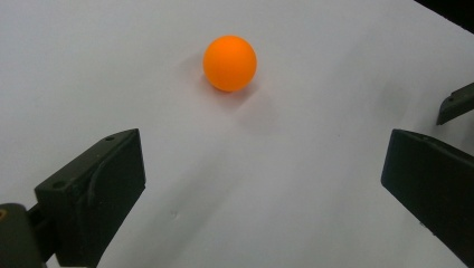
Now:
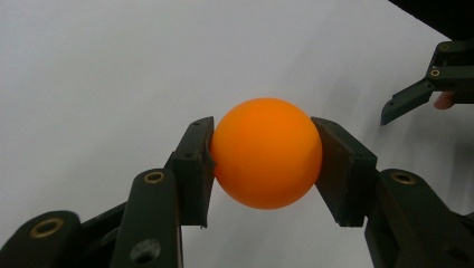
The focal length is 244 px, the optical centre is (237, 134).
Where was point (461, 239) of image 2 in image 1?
on the gripper
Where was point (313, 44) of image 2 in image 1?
[359, 48]
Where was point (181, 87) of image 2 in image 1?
hidden
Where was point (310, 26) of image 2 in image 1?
[355, 32]
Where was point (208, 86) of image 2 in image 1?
hidden
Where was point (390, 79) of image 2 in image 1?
[442, 86]
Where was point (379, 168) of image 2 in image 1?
hidden
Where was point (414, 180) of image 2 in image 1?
on the gripper
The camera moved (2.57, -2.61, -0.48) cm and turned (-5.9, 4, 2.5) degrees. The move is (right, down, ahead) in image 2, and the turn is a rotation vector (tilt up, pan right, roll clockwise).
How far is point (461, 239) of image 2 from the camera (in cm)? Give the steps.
Match in image 1: it moves with the camera, so can't triangulate
Estimated depth ~ 5.1 cm
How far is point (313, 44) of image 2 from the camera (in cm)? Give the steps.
Match in image 1: (359, 48)
Lens distortion: small
With the camera's turn undone = (359, 48) rotated by (5.9, -4, -2.5) degrees = (339, 17)
Shift in y = 17 - 44 = -27 px
Pixels from centre = 17 - 134 = -117 px
Depth = (focal length * move down - pixels from centre * move ahead) / shift = (244 * (-2.61) - (-117) * (-0.48)) / (-27) = (-636.84 - 56.16) / (-27) = -693 / (-27) = 25.7 cm
